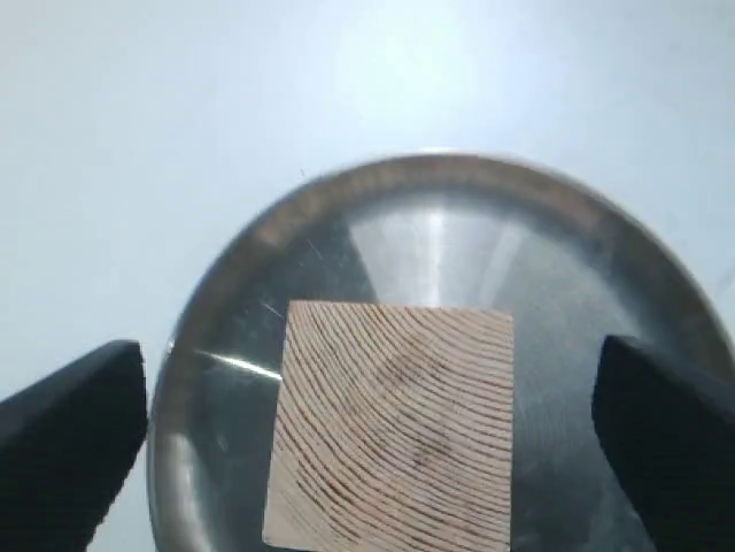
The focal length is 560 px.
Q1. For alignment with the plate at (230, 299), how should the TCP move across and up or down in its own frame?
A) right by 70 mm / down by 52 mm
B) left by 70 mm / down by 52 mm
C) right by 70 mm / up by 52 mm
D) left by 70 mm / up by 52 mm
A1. B

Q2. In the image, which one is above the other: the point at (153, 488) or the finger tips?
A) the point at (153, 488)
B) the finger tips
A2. B

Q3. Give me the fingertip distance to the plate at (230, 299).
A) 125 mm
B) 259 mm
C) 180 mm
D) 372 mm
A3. C

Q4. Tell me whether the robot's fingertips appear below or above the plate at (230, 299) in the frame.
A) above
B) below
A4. B

